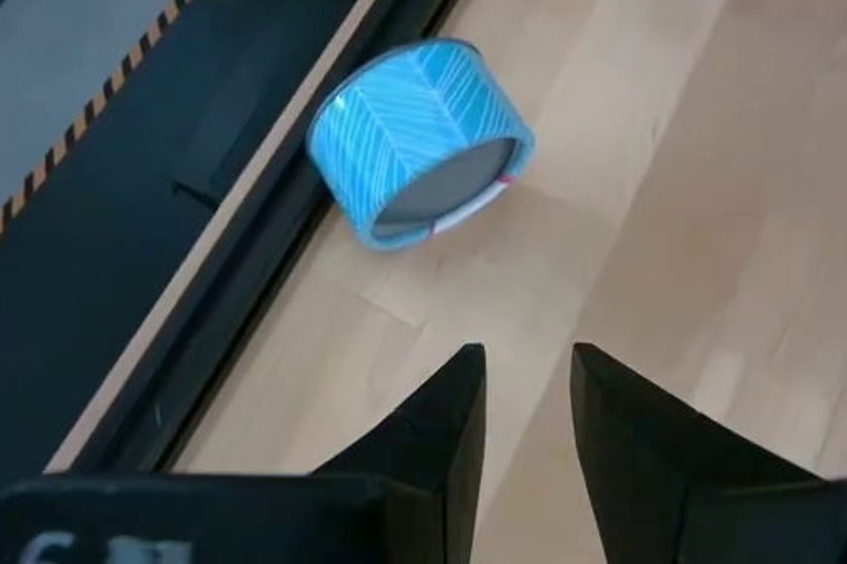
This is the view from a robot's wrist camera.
Query: Does a 4 inches opening suffice to grasp the blue-grey-topped can at x=421, y=138 across its width?
(A) No (B) Yes
Result: B
Query: Distance of the blue-grey-topped can at x=421, y=138 from the lens?
(A) 7.9 inches (B) 5.5 inches (C) 11.4 inches (D) 3.8 inches
Result: B
